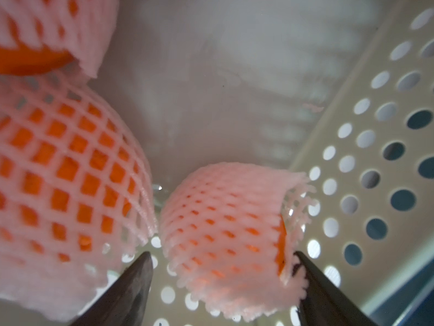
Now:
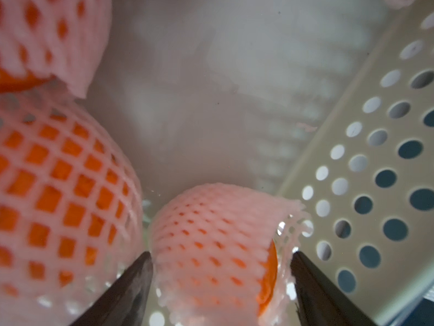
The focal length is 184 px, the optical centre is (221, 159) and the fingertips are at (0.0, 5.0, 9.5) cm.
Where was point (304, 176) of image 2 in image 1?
[311, 157]
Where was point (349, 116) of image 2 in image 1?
[357, 94]
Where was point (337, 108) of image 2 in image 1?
[345, 88]
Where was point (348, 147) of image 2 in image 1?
[356, 125]
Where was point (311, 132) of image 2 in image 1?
[317, 113]
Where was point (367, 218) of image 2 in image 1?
[375, 191]
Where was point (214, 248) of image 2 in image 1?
[226, 221]
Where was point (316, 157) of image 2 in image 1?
[323, 138]
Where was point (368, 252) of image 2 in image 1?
[376, 224]
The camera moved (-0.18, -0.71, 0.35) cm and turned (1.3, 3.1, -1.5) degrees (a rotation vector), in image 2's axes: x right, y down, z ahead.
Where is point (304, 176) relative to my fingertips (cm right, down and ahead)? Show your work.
Match in image 1: (311, 157)
Lens distortion: small, but non-square pixels can throw off triangulation
Depth by eye ≈ 12.6 cm
Right of the camera = (x − centre x) × depth / focal length = (304 − 221) × 12.6 / 184 = 5.7 cm
Down from the camera = (y − centre y) × depth / focal length = (176 − 159) × 12.6 / 184 = 1.2 cm
From the fingertips = (right, down, depth) − fingertips = (5.7, 1.2, 12.6) − (0.0, 5.0, 9.5) = (5.7, -3.8, 3.1) cm
Between the fingers? no
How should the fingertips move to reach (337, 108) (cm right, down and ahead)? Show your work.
Match in image 1: (345, 88)
Lens distortion: small
Corrected for the turn = (345, 88) rotated by (-1.3, -3.1, 1.5) degrees = (332, 98)
Disparity in y = 98 − 108 = -10 px
Pixels from centre = 98 − 159 = -61 px
Depth = (focal length × move down − pixels from centre × move ahead) / disparity = (184 × (-0.71) − (-61) × 0.35) / (-10) = (-130.64 − (-21.35)) / (-10) = -109.29 / (-10) = 10.9 cm
Right of the camera ≈ 6.9 cm
Down from the camera ≈ -2.8 cm
From the fingertips = (right, down, depth) − fingertips = (6.9, -2.8, 10.9) − (0.0, 5.0, 9.5) = (6.9, -7.8, 1.4) cm
Between the fingers? no
